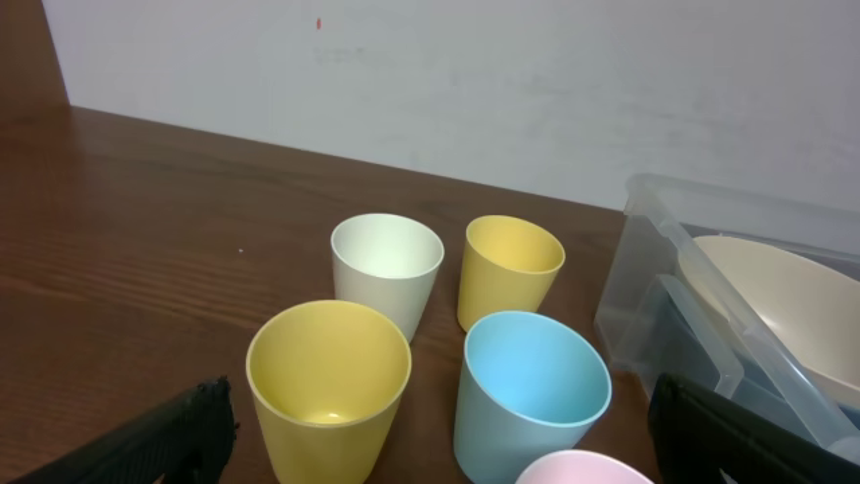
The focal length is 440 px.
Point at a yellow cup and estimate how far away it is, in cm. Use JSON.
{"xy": [515, 253], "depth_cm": 35.8}
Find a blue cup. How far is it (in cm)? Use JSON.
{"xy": [535, 383], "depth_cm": 27.1}
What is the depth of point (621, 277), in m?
0.356
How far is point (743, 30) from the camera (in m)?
0.469
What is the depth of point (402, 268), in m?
0.346
